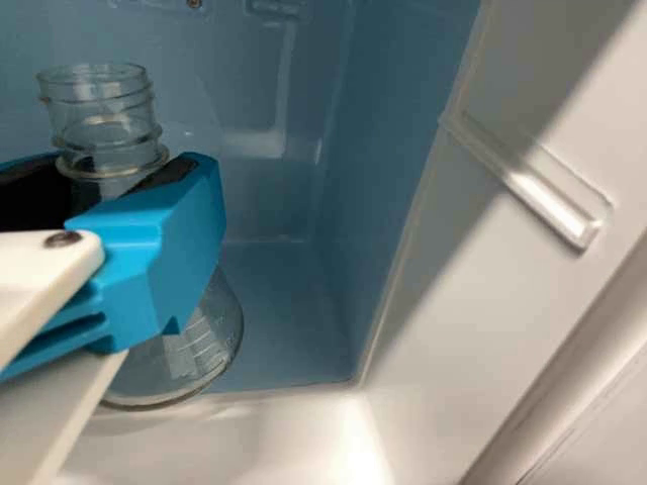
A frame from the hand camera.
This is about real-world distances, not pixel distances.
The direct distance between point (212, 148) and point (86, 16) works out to 9.3 cm.
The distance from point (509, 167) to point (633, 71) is 4.0 cm.
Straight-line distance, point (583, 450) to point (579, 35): 11.2 cm.
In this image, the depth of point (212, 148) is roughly 28.3 cm.
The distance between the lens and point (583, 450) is 12.7 cm.
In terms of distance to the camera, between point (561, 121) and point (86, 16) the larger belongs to point (86, 16).
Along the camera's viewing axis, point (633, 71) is 9.5 cm out.
